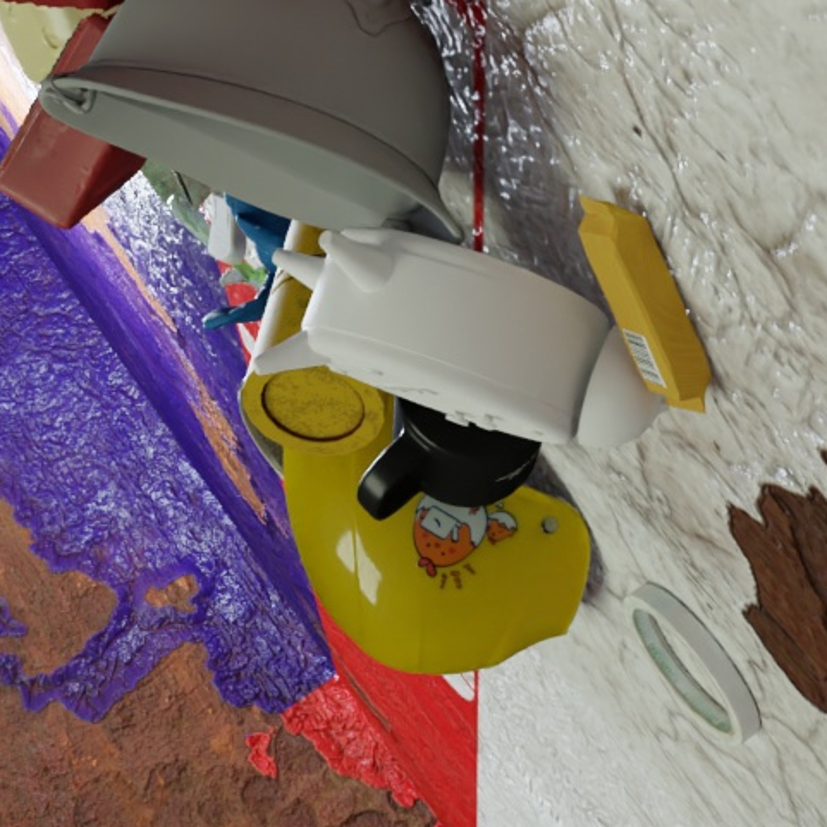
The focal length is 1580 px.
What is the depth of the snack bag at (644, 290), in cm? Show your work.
Opposite edges: (602, 200), (695, 412)
Physical span ≈ 8.9 cm
Span in the image = √((695 - 602)² + (412 - 200)²) = 232 px
Distance = focal length · physical span / span in the image = 1580 · 8.9 / 232 = 60.6 cm
